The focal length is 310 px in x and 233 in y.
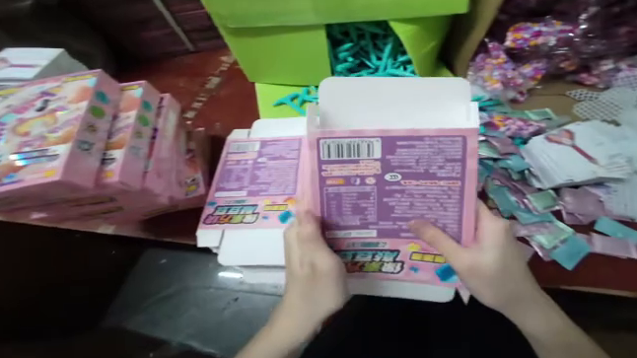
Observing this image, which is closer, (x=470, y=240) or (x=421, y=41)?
(x=470, y=240)

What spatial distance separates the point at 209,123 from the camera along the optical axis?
0.633m

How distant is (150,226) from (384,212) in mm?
793

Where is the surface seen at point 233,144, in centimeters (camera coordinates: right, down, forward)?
(-13.1, -7.3, 49.5)

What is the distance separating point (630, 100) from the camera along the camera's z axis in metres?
0.484

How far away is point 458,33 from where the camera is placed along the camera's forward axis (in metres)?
0.523

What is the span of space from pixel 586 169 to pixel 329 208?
412 millimetres

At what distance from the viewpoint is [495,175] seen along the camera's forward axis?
48.3 centimetres

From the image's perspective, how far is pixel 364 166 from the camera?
24.7cm

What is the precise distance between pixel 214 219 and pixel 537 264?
17.34 inches

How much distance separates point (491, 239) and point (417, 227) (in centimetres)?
5.5

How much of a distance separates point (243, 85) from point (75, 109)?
403mm

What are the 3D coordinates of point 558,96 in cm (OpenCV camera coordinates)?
(44.9, -20.0, 52.2)

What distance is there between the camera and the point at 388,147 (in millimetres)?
237

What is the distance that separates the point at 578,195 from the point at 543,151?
3.97 inches

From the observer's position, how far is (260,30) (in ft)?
1.589

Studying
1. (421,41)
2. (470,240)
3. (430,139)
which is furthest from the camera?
(421,41)

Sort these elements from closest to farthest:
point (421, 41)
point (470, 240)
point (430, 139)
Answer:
point (430, 139), point (470, 240), point (421, 41)

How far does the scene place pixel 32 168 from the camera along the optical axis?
11.74 inches

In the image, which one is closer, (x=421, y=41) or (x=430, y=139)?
(x=430, y=139)

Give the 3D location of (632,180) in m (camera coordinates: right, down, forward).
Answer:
(0.477, 0.004, 0.449)

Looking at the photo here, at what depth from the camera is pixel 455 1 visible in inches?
16.15
